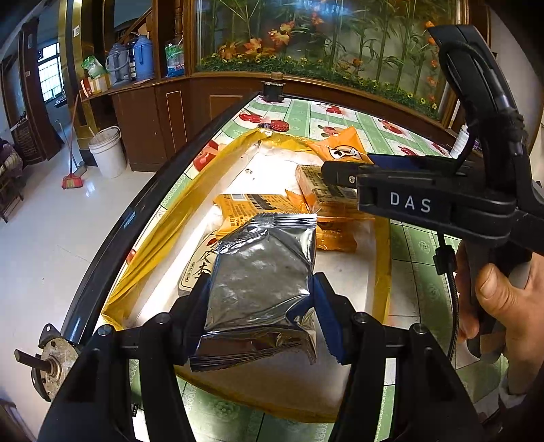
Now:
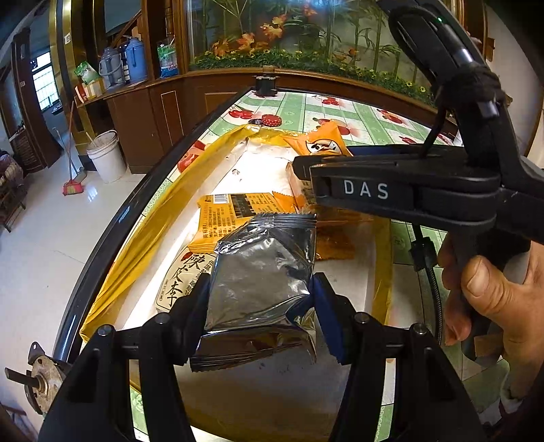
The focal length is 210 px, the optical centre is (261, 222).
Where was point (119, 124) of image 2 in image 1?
[122, 121]
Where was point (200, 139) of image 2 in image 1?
[213, 140]
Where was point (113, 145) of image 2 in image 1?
[115, 141]
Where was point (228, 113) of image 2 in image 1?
[238, 116]
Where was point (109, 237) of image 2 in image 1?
[126, 225]
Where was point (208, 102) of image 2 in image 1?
[213, 104]
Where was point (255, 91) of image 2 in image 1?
[262, 96]
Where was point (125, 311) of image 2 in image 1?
[145, 294]
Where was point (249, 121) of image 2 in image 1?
[258, 125]
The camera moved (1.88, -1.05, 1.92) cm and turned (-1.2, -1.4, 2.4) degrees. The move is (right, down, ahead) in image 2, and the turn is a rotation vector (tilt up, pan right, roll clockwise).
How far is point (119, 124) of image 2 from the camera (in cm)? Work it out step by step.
Match in image 1: (122, 121)
Lens distortion: too large to triangulate
Estimated depth: about 116.1 cm
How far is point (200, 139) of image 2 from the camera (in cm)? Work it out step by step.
Match in image 1: (213, 140)
Lens distortion: too large to triangulate
Estimated depth: about 29.6 cm
